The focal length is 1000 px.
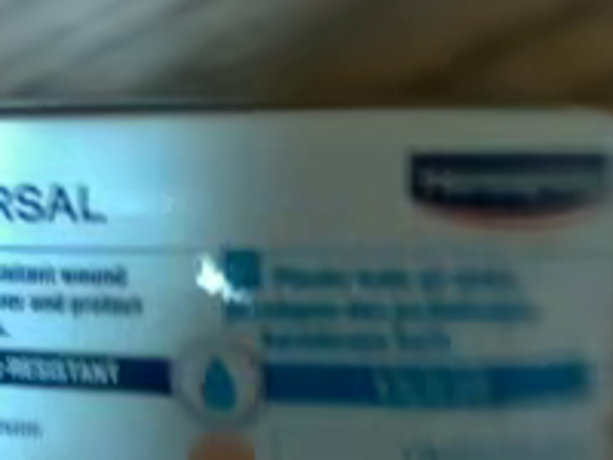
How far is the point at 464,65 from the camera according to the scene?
119mm

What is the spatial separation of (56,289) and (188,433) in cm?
1.6

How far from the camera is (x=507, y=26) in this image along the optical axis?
118 mm

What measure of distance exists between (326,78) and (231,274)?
0.047 meters

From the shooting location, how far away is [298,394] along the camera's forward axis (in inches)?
3.10

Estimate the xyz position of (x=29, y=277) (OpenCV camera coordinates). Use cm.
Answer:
(-2.2, 0.4, 7.8)

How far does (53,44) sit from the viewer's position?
0.380 ft

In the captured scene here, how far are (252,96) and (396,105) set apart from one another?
17mm

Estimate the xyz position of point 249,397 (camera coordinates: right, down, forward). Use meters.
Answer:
(-0.005, 0.013, 0.079)

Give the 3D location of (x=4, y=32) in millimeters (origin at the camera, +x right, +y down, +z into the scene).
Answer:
(-35, -23, 115)

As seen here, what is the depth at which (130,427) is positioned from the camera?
0.079 m

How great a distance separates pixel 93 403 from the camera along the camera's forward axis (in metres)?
0.079

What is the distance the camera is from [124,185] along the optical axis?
0.249 feet

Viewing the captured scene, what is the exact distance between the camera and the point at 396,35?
118 mm

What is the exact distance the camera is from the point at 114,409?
7.9 cm

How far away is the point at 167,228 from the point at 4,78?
0.050 meters
